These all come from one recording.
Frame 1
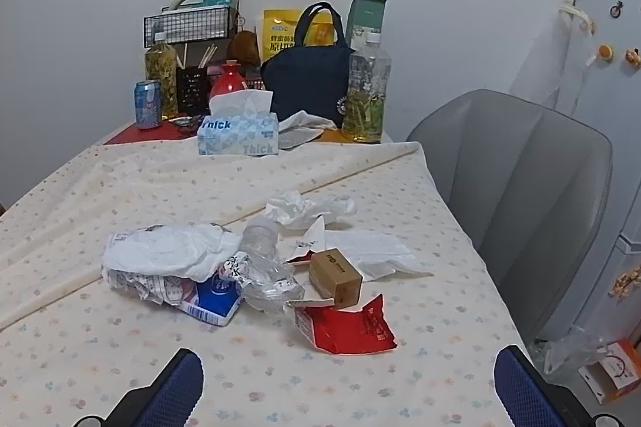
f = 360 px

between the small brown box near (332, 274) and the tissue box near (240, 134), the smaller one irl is the small brown box.
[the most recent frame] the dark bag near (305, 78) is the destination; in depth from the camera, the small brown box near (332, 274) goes farther
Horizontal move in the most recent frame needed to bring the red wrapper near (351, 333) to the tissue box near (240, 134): left.
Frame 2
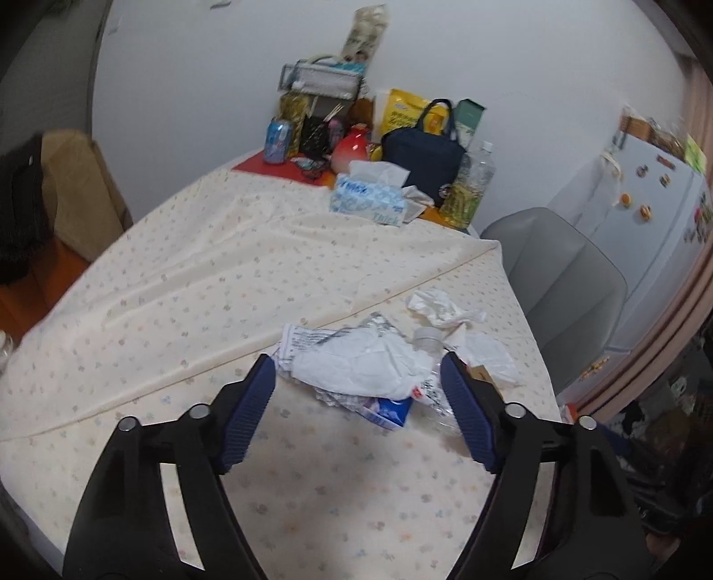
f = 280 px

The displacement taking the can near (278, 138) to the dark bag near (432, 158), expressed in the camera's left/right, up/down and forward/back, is 15.3 inches right, 1.8 inches down and 1.1 inches forward.
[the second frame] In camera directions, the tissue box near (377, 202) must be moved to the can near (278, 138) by 9.2 inches left, 8.7 inches up and 4.7 inches forward.
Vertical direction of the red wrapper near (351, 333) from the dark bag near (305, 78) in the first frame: down
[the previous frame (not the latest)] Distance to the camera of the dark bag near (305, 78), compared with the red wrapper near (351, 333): farther.
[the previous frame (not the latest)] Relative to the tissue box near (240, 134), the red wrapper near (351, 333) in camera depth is closer.
